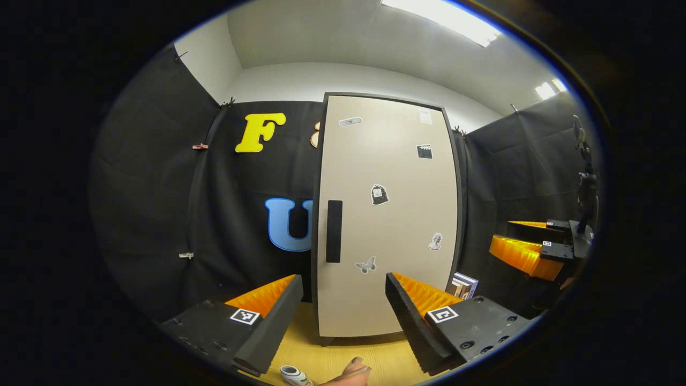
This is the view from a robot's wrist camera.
From the viewpoint of this photo, the butterfly located at (366,266) is 0.383 metres away.
The image puts the clapperboard located at (424,151) at a depth of 0.408 metres.
From where the picture was taken, the spot at pixel (303,198) is about 0.862 metres away.
In this photo, of the spot at pixel (372,138) and the spot at pixel (226,270), the one closer to the camera is the spot at pixel (372,138).
Measured from the camera, the spot at pixel (229,155) sits behind the spot at pixel (374,277) by 0.467 metres.
